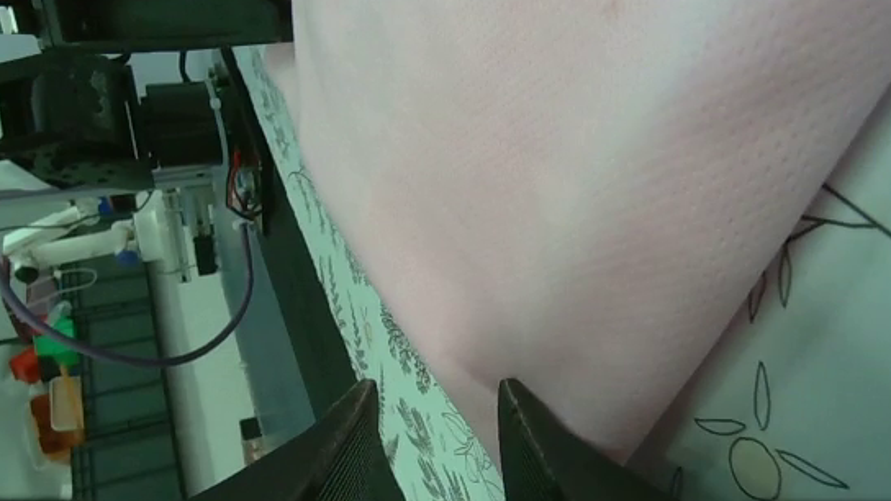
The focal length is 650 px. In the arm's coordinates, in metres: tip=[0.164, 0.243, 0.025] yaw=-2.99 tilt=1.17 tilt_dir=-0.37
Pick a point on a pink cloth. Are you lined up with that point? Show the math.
Pink cloth: at (572, 118)
Going straight down, the gripper lands at: (478, 383)
Error right in the image ≈ 0.032 m
Error up in the image ≈ 0.064 m
Image right, in the arm's axes = (cos(yaw), sin(yaw)) = (cos(-2.99), sin(-2.99)) = (-0.989, -0.151)
Image up, in the arm's axes = (-sin(yaw), cos(yaw)) = (0.151, -0.989)
Move = error right × image right + error up × image up = 0.032 × (-0.989, -0.151) + 0.064 × (0.151, -0.989) = (-0.022, -0.068) m
Goal = tip + move = (0.164, 0.243) + (-0.022, -0.068) = (0.142, 0.175) m
Distance to move = √((-0.022)² + (-0.068)²) = 0.071 m
Lined up (within 0.02 m)? 0.071 ≥ 0.02, so no
